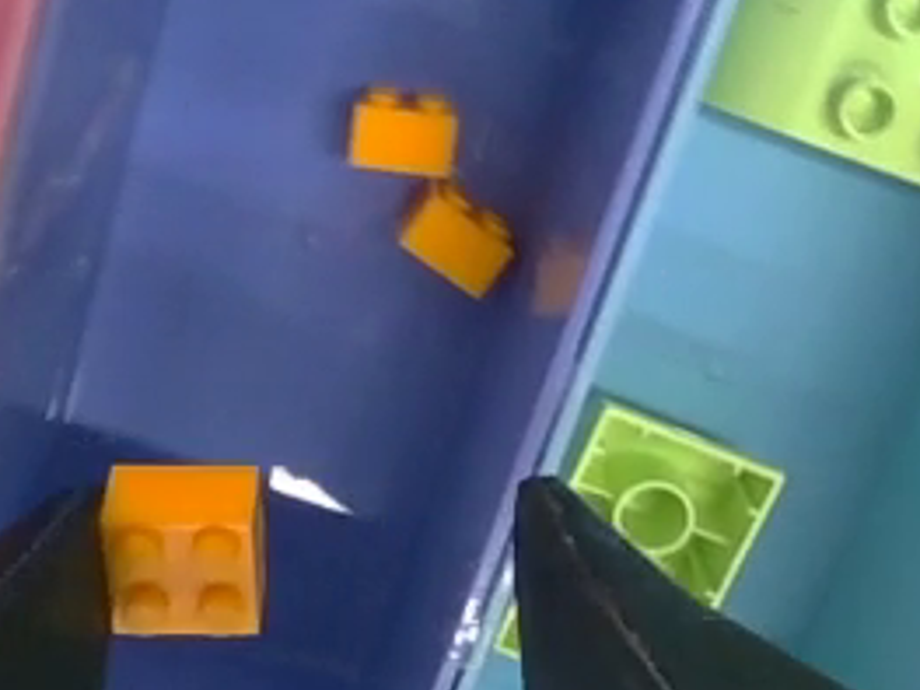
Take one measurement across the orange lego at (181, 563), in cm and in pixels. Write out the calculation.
Physical size ≈ 1.8 cm
Opposite edges: (181, 467), (181, 635)
Size in pixels = 635 - 467 = 168 px
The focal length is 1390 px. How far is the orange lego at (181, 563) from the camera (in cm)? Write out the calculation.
Depth = focal length * physical size / size in pixels = 1390 * 1.8 / 168 = 14.9 cm
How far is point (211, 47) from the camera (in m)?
0.230
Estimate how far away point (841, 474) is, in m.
0.244
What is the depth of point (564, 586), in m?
0.111
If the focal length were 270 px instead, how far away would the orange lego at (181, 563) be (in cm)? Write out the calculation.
Depth = focal length * physical size / size in pixels = 270 * 1.8 / 168 = 2.9 cm
